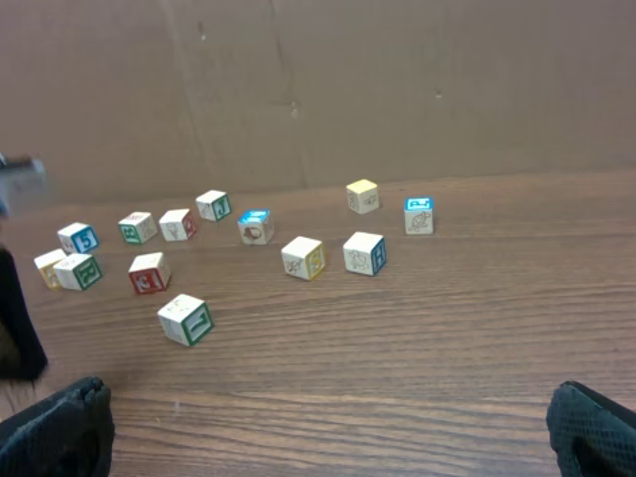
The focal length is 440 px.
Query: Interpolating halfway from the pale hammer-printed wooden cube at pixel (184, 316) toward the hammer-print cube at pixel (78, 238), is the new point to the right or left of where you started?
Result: left
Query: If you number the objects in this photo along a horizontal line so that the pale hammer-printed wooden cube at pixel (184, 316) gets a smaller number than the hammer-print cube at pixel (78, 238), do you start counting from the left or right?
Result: right
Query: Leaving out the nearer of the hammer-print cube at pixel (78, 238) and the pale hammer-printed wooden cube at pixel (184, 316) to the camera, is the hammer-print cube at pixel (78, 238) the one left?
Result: yes
